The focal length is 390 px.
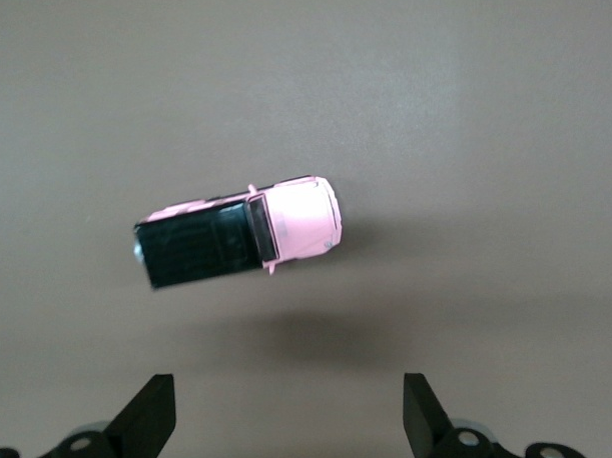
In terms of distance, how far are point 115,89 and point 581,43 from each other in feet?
1.016

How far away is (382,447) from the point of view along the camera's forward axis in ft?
0.963

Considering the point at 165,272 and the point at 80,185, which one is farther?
the point at 80,185

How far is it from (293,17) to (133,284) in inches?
8.61

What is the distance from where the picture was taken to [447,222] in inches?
10.50

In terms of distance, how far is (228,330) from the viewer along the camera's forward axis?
0.289 m

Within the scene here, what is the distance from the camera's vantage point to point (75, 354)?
29.9cm

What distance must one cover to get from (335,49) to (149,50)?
0.410ft

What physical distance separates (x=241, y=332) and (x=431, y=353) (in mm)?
140

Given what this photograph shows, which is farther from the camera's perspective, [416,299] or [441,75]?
[416,299]

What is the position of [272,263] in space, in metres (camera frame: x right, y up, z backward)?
(-0.020, -0.021, -0.240)

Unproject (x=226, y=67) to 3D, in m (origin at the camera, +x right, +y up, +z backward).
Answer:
(-0.053, 0.109, -0.262)

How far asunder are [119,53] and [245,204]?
0.477ft

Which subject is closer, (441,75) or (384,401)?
(441,75)

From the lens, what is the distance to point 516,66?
24.9 centimetres

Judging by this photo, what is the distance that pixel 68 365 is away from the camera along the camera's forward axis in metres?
0.301

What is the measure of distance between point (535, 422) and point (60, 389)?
1.198 ft

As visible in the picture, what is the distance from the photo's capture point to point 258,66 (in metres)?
0.261

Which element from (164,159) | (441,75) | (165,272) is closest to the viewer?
(165,272)

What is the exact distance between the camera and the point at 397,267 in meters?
0.274

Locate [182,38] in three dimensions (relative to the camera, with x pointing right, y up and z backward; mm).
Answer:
(-82, 128, -262)

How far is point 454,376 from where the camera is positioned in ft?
0.925

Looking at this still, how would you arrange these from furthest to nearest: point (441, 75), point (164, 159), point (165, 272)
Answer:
point (164, 159)
point (441, 75)
point (165, 272)
